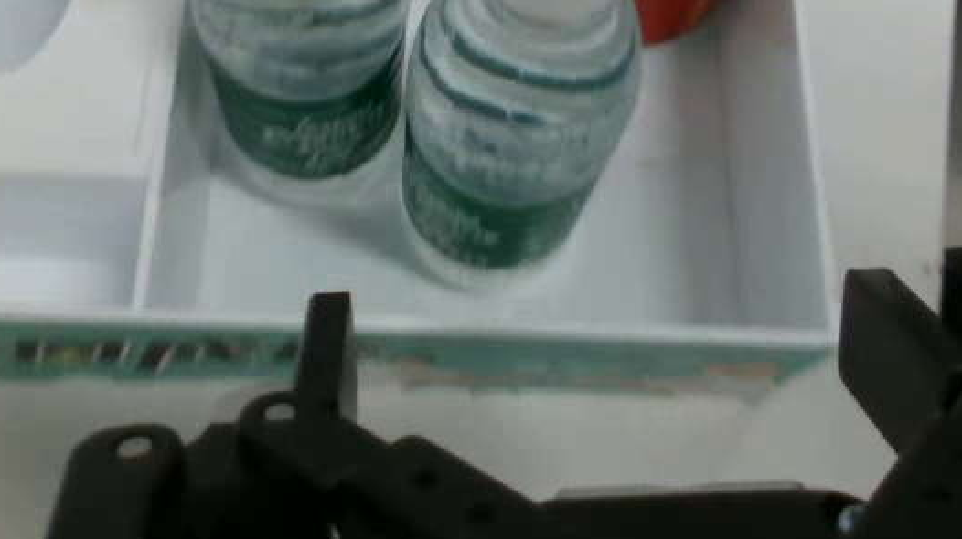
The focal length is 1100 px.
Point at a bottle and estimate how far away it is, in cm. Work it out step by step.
Pixel: (522, 77)
Edges: (411, 61), (639, 74)
Span in the image = √((639 - 411)² + (74 - 61)²) = 228 px
Actual span ≈ 5.7 cm
Depth = focal length · actual span / span in the image = 1100 · 5.7 / 228 = 27.5 cm
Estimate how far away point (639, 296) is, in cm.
39.0
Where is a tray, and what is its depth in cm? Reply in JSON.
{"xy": [19, 236], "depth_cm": 35.5}
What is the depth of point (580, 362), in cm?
33.6
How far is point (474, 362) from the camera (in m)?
0.339
